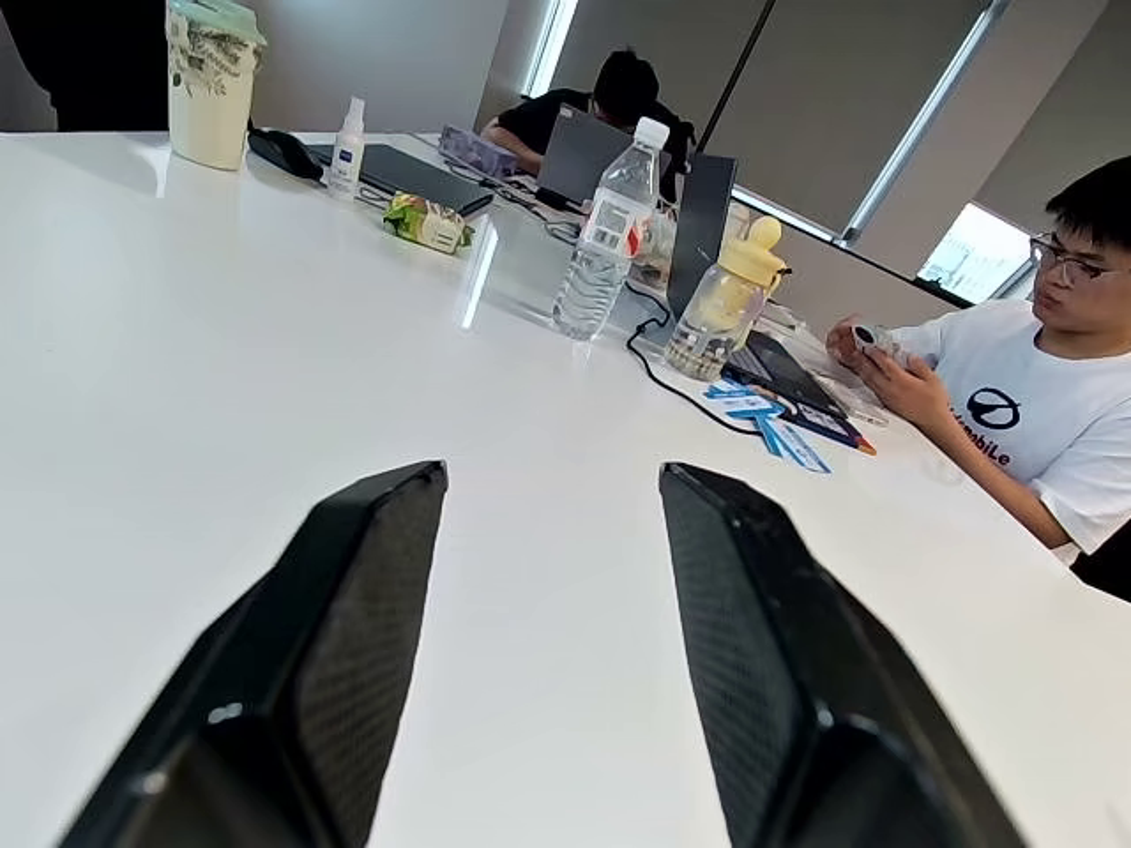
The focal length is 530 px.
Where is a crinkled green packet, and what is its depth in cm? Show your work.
Pixel: (426, 223)
Opposite edges: (420, 244), (435, 204)
Apparent span = √((435 − 420)² + (244 − 204)²) = 43 px
Real span ≈ 5.4 cm
Depth = focal length × real span ÷ apparent span = 530 × 5.4 ÷ 43 = 66.6 cm
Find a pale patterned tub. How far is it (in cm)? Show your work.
Pixel: (212, 89)
Opposite edges: (168, 85), (253, 85)
Apparent span = 253 − 168 = 85 px
Real span ≈ 8.6 cm
Depth = focal length × real span ÷ apparent span = 530 × 8.6 ÷ 85 = 53.6 cm
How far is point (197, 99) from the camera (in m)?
0.57
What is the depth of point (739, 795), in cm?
6.4
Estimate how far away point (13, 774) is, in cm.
15.1
